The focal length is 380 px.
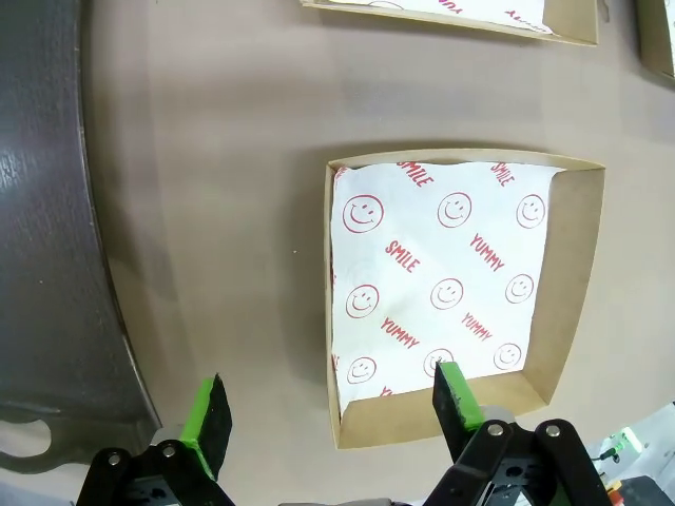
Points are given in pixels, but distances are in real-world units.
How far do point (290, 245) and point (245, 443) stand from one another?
0.132 metres

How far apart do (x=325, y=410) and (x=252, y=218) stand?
0.388ft

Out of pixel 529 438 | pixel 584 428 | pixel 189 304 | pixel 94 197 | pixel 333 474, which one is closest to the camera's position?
pixel 529 438

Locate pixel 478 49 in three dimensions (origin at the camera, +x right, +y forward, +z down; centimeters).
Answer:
(6.5, 14.8, -9.6)

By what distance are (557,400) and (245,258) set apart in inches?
9.54

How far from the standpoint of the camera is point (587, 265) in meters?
0.166

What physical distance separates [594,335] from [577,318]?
7.1 cm

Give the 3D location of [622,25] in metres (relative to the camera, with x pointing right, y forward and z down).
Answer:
(0.168, 0.146, -0.136)

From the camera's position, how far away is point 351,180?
0.537 ft

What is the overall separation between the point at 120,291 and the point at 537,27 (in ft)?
0.790

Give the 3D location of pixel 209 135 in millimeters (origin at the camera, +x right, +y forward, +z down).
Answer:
(-54, 149, -52)

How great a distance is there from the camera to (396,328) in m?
0.194

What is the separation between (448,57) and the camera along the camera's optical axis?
0.149m

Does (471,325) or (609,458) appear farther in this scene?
(609,458)

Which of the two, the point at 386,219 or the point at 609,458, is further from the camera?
the point at 609,458

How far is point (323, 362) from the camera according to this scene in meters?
0.196

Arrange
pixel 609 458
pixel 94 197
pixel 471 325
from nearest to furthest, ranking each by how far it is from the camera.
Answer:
pixel 94 197 < pixel 471 325 < pixel 609 458

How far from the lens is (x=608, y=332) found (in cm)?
22.3

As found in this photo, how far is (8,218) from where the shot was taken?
141mm

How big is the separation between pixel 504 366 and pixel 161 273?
0.665ft

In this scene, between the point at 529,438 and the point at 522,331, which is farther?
the point at 522,331

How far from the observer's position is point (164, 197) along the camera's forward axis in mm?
156

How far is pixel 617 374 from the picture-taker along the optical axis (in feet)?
0.800
